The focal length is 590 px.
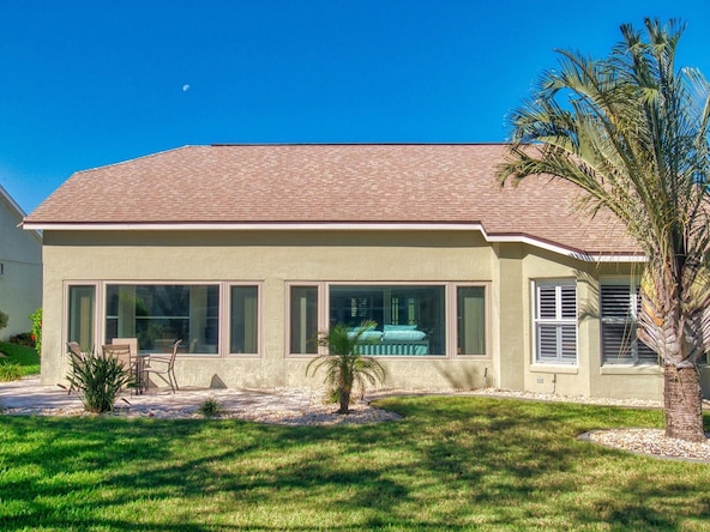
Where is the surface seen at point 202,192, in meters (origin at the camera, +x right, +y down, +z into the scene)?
(-3.86, -1.86, 14.79)

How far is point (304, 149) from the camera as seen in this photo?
60.7ft

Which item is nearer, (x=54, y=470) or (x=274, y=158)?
(x=54, y=470)

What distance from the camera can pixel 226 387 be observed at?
514 inches

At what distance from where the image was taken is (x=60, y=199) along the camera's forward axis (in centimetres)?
1444

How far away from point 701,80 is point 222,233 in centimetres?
959

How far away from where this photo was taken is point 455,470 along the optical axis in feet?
21.3

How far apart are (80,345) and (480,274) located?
9218mm

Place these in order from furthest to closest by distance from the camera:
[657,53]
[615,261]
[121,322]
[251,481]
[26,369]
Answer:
1. [26,369]
2. [121,322]
3. [615,261]
4. [657,53]
5. [251,481]

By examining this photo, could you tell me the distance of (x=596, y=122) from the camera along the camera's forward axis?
827 centimetres

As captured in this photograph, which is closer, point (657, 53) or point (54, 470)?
point (54, 470)

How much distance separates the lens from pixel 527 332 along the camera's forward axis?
12396 millimetres

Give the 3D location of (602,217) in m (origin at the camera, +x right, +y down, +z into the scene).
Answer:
(5.51, -1.08, 12.99)

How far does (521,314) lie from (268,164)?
27.9 feet

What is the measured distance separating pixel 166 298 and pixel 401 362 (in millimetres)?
5530

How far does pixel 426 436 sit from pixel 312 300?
569 centimetres

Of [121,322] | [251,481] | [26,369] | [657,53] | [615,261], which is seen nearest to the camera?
[251,481]

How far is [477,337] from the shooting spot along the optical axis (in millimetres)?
13023

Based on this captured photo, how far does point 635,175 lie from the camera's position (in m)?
7.79

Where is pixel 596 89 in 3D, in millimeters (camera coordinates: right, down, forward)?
(3199, -2341, 7753)

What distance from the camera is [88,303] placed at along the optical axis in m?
13.5

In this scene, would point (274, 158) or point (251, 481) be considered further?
point (274, 158)

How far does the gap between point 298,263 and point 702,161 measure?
8142 millimetres
